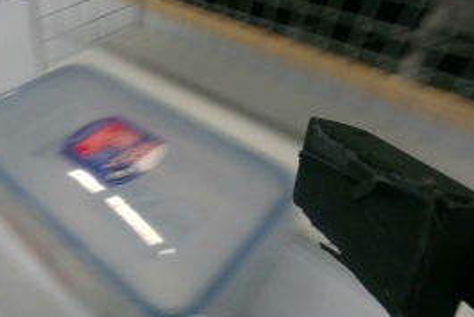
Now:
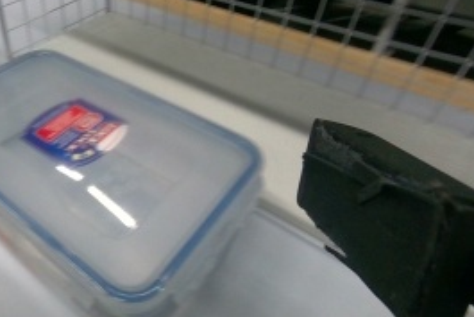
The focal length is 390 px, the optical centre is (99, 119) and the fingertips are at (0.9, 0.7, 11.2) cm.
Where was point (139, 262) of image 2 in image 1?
[176, 285]
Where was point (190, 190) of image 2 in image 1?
[227, 217]
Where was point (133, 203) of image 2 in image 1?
[171, 225]
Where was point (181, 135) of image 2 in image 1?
[219, 159]
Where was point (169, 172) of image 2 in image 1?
[206, 197]
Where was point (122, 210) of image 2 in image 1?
[160, 232]
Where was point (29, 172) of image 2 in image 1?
[67, 188]
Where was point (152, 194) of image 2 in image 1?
[190, 218]
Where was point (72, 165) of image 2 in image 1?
[111, 183]
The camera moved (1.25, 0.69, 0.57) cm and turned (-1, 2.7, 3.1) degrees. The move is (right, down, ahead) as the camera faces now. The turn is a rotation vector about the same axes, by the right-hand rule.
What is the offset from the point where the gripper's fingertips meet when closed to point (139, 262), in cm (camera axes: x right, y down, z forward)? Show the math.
Same point in image 1: (176, 285)
Lens distortion: small
With the camera's turn undone = (176, 285) rotated by (1, -2.7, -3.1) degrees = (165, 272)
Disparity in x = 165 − 139 = 26 px
Pixels from centre = 165 − 99 = 66 px
Depth = (focal length × move right − pixels from centre × move ahead) ÷ disparity = (390 × 1.25 − 66 × 0.57) ÷ 26 = (487.5 − 37.62) ÷ 26 = 449.88 ÷ 26 = 17.3 cm
Right of the camera = (x − centre x) × depth ÷ focal length = (139 − 99) × 17.3 ÷ 390 = 1.8 cm
Down from the camera = (y − centre y) × depth ÷ focal length = (262 − 119) × 17.3 ÷ 390 = 6.3 cm
From the fingertips = (right, down, depth) − fingertips = (1.8, 6.3, 17.3) − (0.9, 0.7, 11.2) = (0.9, 5.6, 6.1) cm
If I closed now, would that point be between the fingertips? no
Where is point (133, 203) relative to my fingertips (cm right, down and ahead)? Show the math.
Same point in image 1: (171, 225)
Lens distortion: small
With the camera's turn undone = (171, 225) rotated by (1, -2.7, -3.1) degrees = (157, 213)
Disparity in x = 157 − 133 = 24 px
Pixels from centre = 157 − 99 = 58 px
Depth = (focal length × move right − pixels from centre × move ahead) ÷ disparity = (390 × 1.25 − 58 × 0.57) ÷ 24 = (487.5 − 33.06) ÷ 24 = 454.44 ÷ 24 = 18.9 cm
Right of the camera = (x − centre x) × depth ÷ focal length = (133 − 99) × 18.9 ÷ 390 = 1.6 cm
Down from the camera = (y − centre y) × depth ÷ focal length = (203 − 119) × 18.9 ÷ 390 = 4.1 cm
From the fingertips = (right, down, depth) − fingertips = (1.6, 4.1, 18.9) − (0.9, 0.7, 11.2) = (0.7, 3.4, 7.7) cm
If I closed now, would that point be between the fingertips? no
